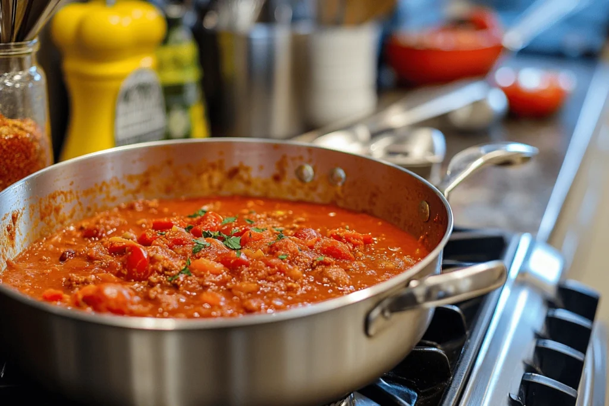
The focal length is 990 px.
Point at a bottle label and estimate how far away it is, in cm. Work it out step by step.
Position in the image: (140, 109)
Edge pixels: (135, 143), (146, 69)
Size in the image = √((146 - 135)² + (143 - 69)²) = 75 px
True size ≈ 7.0 cm
Distance from the camera = focal length · true size / size in the image = 990 · 7.0 / 75 = 92.4 cm
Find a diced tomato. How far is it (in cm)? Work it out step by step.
Position in the image: (104, 298)
Edge pixels: (72, 296), (133, 299)
Size in the image = √((133 - 72)² + (299 - 296)²) = 61 px
True size ≈ 3.7 cm
Distance from the camera = focal length · true size / size in the image = 990 · 3.7 / 61 = 60.0 cm
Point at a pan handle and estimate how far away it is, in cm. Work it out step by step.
Position in the image: (438, 292)
Edge pixels: (366, 318), (505, 269)
Size in the image = √((505 - 366)² + (318 - 269)²) = 147 px
True size ≈ 8.3 cm
Distance from the camera = focal length · true size / size in the image = 990 · 8.3 / 147 = 55.9 cm
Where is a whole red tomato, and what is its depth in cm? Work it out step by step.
Position in the image: (534, 90)
Edge pixels: (497, 84), (568, 94)
Size in the image = √((568 - 497)² + (94 - 84)²) = 72 px
True size ≈ 9.4 cm
Distance from the camera = focal length · true size / size in the image = 990 · 9.4 / 72 = 129.2 cm
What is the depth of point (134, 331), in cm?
52.8
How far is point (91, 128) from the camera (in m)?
0.899
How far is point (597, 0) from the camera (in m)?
1.766
